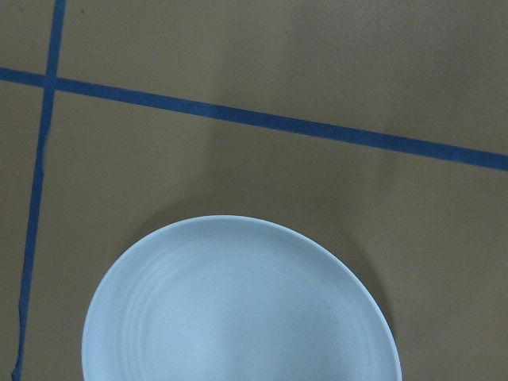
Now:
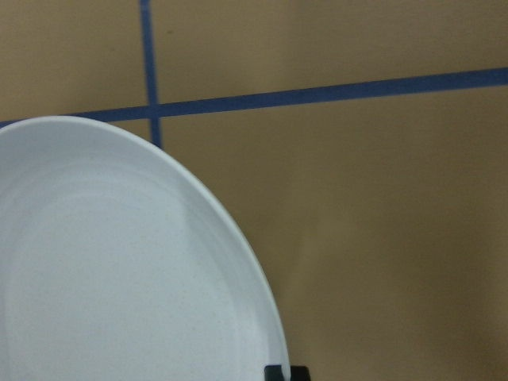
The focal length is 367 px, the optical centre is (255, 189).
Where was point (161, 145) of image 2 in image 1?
[52, 117]
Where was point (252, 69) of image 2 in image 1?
[151, 69]
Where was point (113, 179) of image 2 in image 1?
out of view
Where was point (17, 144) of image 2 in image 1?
out of view
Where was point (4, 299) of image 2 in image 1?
out of view
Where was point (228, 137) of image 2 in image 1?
[117, 126]
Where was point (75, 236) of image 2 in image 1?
out of view
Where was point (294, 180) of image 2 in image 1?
[168, 180]
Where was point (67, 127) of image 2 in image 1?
out of view
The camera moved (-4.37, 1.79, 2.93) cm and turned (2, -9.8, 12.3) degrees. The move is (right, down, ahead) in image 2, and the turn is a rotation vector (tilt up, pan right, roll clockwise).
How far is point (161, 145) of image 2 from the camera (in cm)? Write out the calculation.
Same point in image 1: (52, 117)
Lens distortion: small
With the camera's turn undone = (52, 117) rotated by (-2, 9.8, -12.3) degrees = (120, 170)
Disparity in x = 120 − 161 = -41 px
Pixels from centre = 120 − 255 = -135 px
Depth = (focal length × move right − pixels from centre × move ahead) / disparity = (367 × (-4.37) − (-135) × 2.93) / (-41) = (-1603.79 − (-395.55)) / (-41) = -1208.24 / (-41) = 29.5 cm
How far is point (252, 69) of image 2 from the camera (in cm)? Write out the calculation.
Same point in image 1: (151, 69)
Lens distortion: small
With the camera's turn undone = (151, 69) rotated by (-2, 9.8, -12.3) degrees = (196, 104)
Disparity in x = 196 − 252 = -56 px
Pixels from centre = 196 − 255 = -59 px
Depth = (focal length × move right − pixels from centre × move ahead) / disparity = (367 × (-4.37) − (-59) × 2.93) / (-56) = (-1603.79 − (-172.87)) / (-56) = -1430.92 / (-56) = 25.6 cm
